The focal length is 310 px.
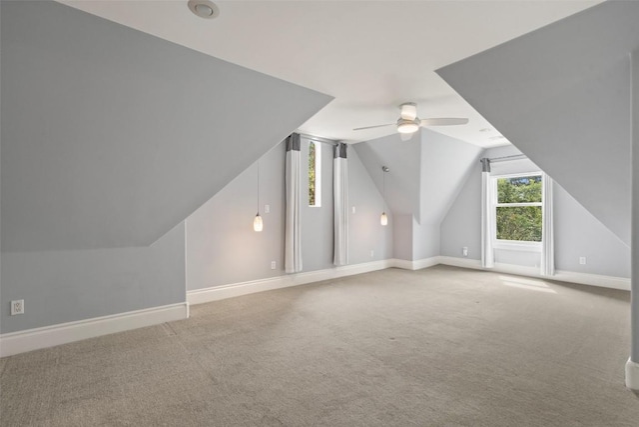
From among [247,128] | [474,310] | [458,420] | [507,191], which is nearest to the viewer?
[458,420]

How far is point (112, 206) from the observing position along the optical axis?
124 inches

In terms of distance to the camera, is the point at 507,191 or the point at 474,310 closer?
the point at 474,310

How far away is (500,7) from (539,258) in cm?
566

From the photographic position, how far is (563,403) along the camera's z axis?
2160mm

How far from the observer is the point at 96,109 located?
249 cm

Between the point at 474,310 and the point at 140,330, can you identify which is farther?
the point at 474,310

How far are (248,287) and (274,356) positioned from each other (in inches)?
89.5

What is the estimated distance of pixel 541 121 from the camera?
3211 mm

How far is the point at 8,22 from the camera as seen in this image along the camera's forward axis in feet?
6.58

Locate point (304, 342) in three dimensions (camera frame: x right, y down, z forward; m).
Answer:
(-0.16, 1.32, 3.17)

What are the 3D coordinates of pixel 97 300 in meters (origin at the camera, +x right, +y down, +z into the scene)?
(-2.44, 0.95, 3.40)

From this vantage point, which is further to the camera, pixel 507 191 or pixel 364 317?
pixel 507 191

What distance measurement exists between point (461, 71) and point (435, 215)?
15.9 ft

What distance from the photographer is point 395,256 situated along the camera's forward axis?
295 inches

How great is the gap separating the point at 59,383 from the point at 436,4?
3960 mm

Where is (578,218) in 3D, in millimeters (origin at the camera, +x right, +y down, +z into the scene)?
(4780, 92, 5711)

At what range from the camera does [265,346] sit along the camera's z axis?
10.1 feet

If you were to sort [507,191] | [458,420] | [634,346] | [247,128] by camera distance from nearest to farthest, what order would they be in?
[458,420]
[634,346]
[247,128]
[507,191]

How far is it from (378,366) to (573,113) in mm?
3000

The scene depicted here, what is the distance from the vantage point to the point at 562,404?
2.15m

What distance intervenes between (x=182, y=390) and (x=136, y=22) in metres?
2.76

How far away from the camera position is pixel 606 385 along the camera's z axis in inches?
93.8
